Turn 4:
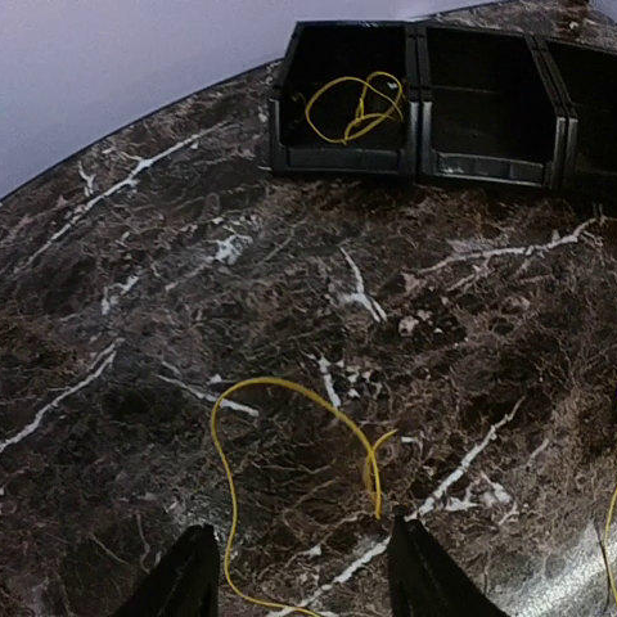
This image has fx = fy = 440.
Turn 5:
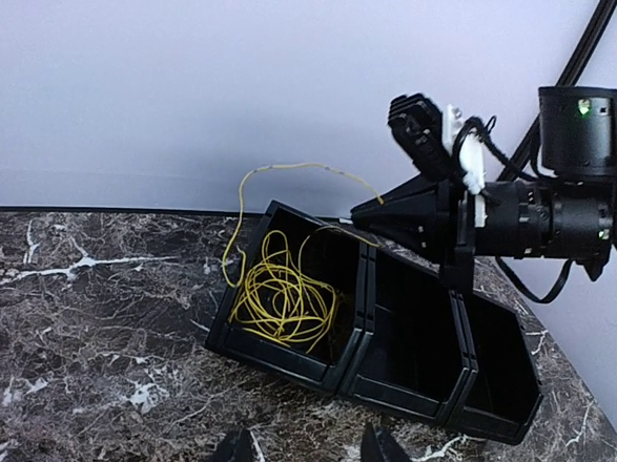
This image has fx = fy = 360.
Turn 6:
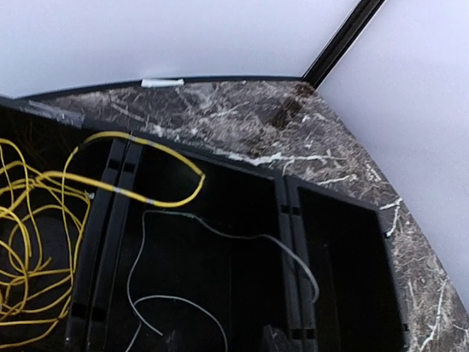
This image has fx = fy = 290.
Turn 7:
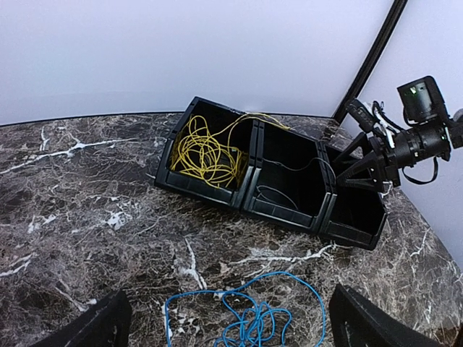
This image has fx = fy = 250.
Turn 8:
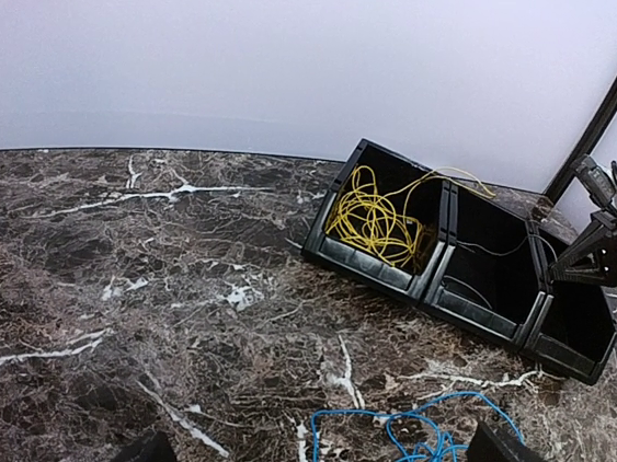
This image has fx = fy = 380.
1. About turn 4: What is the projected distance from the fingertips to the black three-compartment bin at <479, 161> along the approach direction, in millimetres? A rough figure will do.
274 mm
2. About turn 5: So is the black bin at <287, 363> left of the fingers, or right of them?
left
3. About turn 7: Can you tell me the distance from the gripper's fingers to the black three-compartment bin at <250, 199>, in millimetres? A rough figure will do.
240 mm
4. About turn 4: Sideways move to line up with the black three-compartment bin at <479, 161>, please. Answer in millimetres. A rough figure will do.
right by 142 mm
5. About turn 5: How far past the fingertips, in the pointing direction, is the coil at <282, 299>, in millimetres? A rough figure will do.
278 mm
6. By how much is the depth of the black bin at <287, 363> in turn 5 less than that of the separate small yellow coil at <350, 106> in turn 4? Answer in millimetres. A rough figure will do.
118 mm
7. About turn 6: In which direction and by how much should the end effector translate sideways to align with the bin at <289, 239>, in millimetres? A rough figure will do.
right by 47 mm
